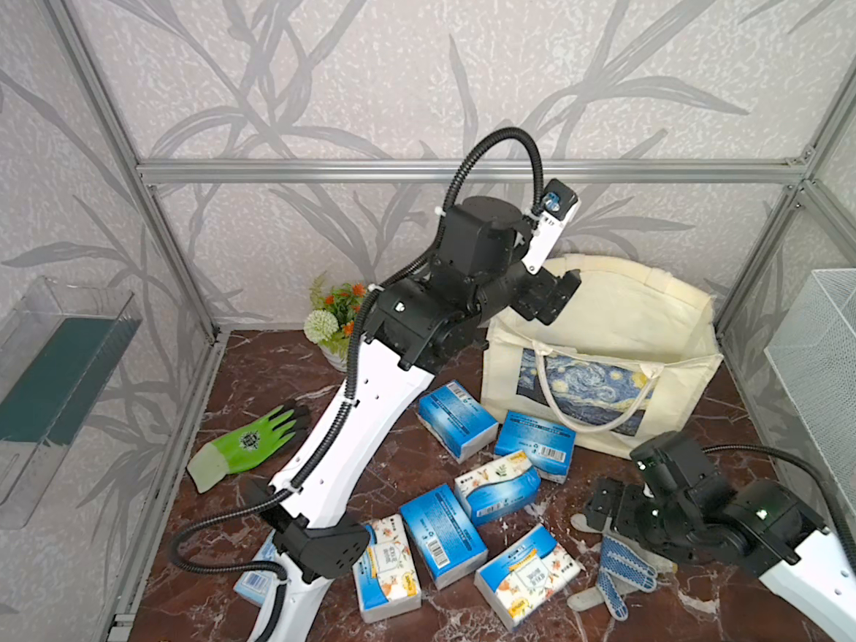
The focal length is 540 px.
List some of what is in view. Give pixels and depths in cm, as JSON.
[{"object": "green black work glove", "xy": [261, 442], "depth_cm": 102.2}]
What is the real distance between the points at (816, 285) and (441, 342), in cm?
63.7
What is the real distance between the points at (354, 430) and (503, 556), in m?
0.445
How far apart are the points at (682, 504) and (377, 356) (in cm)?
34.0
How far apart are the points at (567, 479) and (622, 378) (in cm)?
21.0
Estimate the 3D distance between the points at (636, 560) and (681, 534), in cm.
31.7
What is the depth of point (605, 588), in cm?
83.9
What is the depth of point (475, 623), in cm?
83.0
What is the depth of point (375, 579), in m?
0.801
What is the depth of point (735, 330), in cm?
123.4
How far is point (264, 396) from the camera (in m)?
1.126
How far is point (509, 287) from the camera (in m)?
0.570
